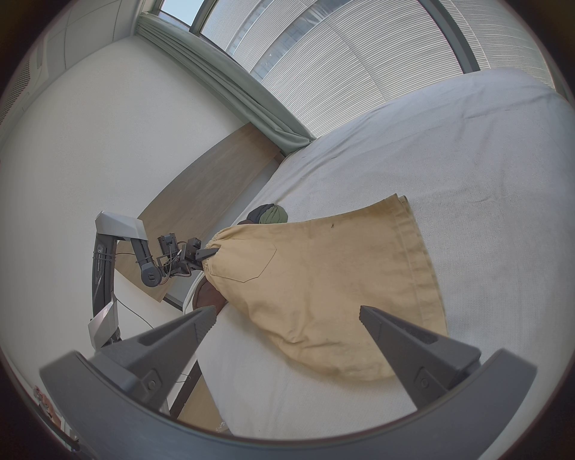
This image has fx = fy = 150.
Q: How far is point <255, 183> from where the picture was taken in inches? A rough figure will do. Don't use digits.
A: Forty-six inches
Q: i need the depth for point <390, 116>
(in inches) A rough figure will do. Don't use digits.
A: Twenty inches
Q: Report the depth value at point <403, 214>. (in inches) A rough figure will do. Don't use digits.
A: Eight inches
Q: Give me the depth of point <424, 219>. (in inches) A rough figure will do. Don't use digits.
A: Seven inches
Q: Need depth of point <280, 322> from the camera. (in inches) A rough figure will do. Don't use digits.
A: Nine inches
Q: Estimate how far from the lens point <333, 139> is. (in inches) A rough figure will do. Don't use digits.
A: Thirty-one inches
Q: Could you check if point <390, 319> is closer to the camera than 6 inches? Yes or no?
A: Yes
